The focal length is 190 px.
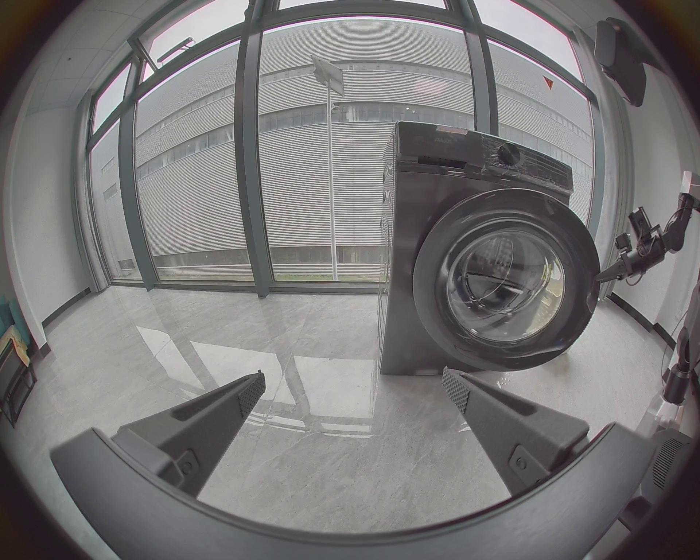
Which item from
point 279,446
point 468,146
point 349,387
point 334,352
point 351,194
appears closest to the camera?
point 468,146

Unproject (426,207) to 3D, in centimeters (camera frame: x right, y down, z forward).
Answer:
(18.8, -17.5, 42.4)

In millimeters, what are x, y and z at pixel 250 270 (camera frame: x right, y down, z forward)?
(-778, -69, 1394)

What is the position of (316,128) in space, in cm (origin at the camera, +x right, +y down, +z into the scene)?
(-19.9, -91.2, 95.2)

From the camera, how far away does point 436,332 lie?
519 mm

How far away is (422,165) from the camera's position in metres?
0.381

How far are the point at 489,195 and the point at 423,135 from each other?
223 millimetres

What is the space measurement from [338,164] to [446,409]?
4.369 ft

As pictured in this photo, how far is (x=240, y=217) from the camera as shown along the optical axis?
120.4 cm

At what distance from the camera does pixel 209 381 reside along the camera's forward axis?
0.639 meters

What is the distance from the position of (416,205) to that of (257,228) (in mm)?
1060

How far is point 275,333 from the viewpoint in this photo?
0.954 meters

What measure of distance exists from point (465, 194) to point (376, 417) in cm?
72.3

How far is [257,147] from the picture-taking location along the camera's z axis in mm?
991

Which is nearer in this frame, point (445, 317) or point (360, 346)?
point (445, 317)

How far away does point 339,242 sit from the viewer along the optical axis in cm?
126.4

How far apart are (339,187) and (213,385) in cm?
123.9

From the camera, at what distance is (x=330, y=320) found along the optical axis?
106.4cm

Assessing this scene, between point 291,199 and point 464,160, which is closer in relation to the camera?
point 464,160

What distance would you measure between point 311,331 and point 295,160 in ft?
3.395

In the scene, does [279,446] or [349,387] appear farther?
[349,387]

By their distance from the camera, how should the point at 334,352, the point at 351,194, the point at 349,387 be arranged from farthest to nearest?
the point at 351,194, the point at 334,352, the point at 349,387

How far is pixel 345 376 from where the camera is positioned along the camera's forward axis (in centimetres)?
71.5
